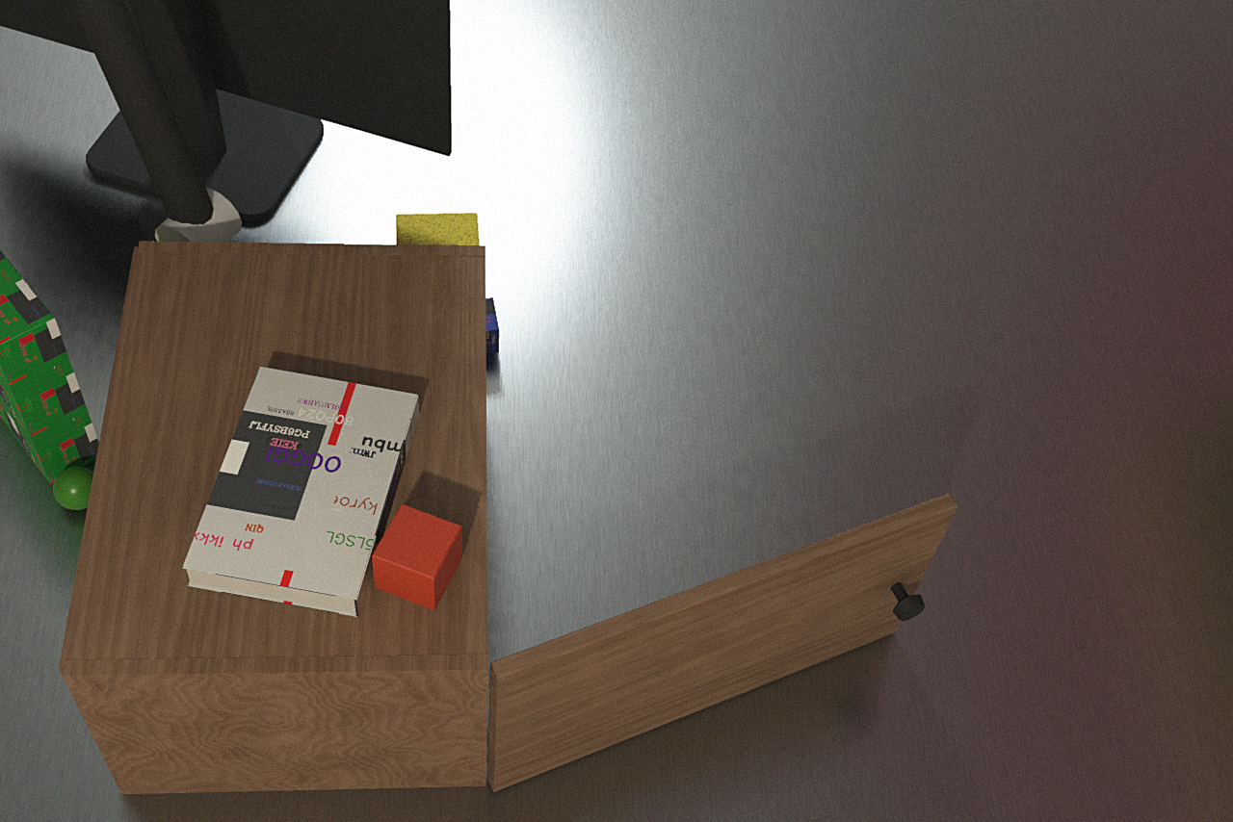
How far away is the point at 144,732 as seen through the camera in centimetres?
111.3

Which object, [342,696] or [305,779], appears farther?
[305,779]

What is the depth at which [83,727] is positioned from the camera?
1.238 metres

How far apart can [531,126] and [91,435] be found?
618mm

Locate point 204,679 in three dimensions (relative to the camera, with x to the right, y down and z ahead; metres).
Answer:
(-0.291, 0.189, 1.047)

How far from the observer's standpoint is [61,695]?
1253 mm

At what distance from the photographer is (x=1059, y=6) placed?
6.257 ft

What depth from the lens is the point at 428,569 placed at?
104.9 centimetres

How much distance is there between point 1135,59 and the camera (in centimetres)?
185.7

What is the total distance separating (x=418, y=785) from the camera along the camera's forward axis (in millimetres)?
1228

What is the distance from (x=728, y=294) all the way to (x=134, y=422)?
661mm

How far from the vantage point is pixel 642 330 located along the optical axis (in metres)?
1.537

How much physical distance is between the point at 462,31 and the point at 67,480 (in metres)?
0.757

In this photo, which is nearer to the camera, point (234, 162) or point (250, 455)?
point (250, 455)

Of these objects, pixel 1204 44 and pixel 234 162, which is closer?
pixel 234 162

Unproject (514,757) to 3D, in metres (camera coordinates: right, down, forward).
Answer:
(-0.081, 0.278, 1.189)

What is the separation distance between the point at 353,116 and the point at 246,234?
17.4 cm

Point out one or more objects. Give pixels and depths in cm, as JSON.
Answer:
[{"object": "book", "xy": [304, 492], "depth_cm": 110.3}, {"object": "ball", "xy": [73, 487], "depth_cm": 133.0}]
